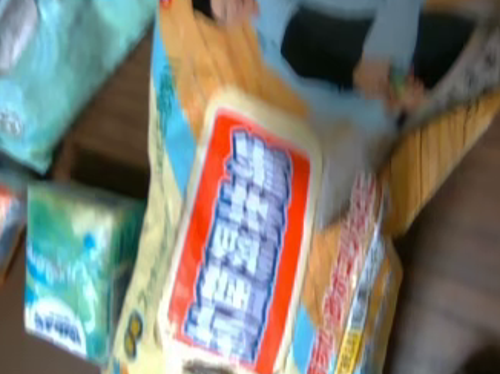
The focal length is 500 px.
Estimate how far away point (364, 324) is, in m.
0.140
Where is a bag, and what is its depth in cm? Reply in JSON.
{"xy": [344, 62], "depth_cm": 12.3}
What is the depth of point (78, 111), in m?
0.224
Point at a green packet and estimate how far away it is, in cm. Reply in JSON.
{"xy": [85, 219], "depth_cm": 20.6}
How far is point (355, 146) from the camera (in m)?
0.123
